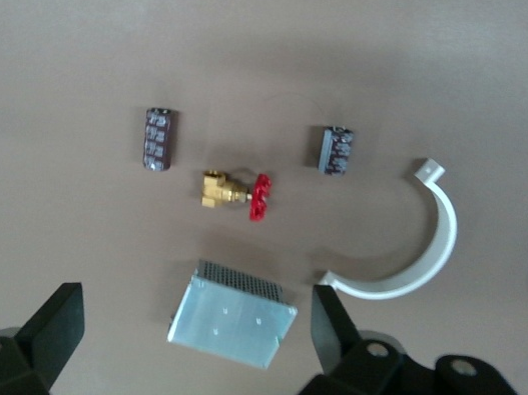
Query: In the direction the fingers point, how far is the ribbed grey metal box near <231, 328> ahead of the jaws (cm)? Answer in JSON.
Result: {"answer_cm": 28.0}
